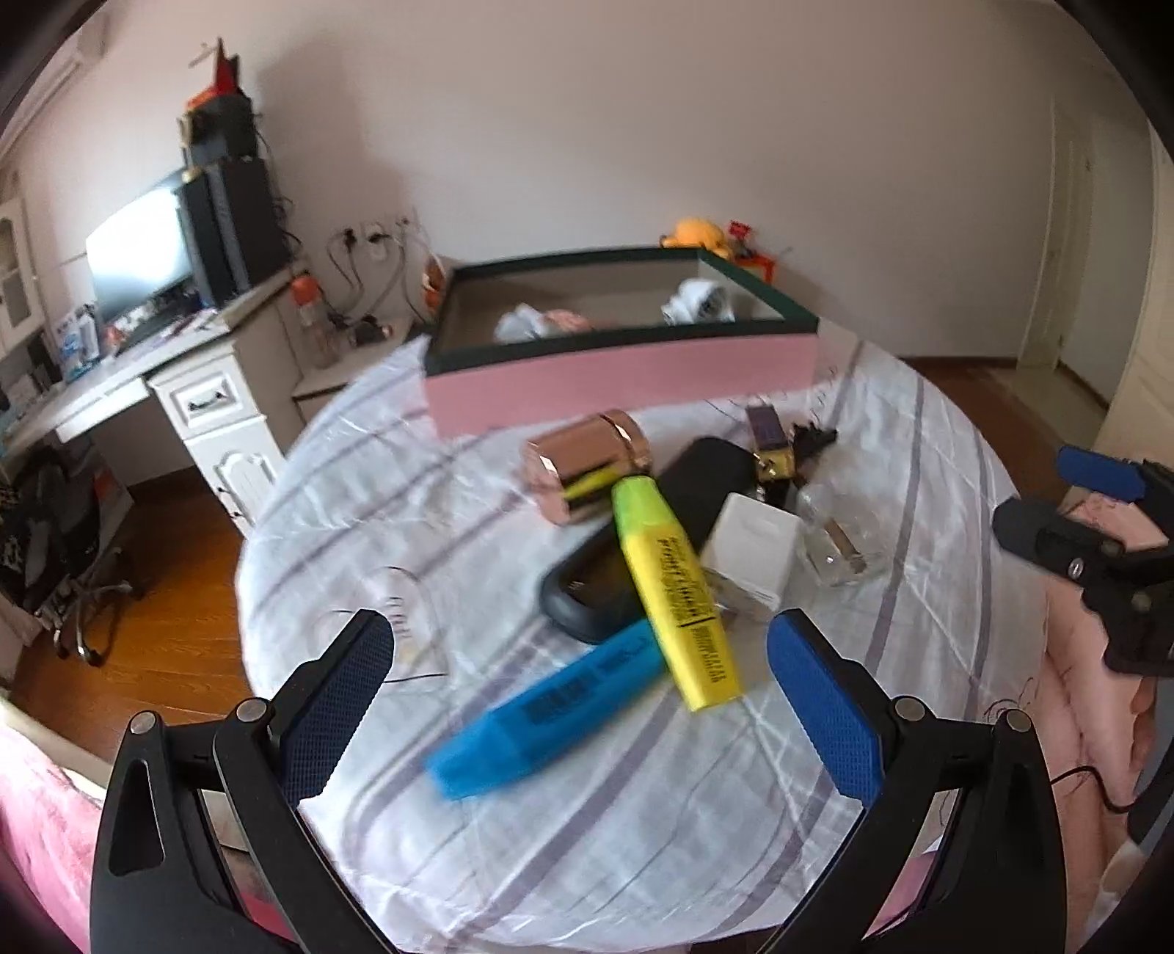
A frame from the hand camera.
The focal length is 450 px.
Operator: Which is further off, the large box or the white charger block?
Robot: large box
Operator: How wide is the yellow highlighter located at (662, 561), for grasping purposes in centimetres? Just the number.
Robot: 2.5
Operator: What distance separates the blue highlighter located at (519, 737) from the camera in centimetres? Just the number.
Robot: 13.3
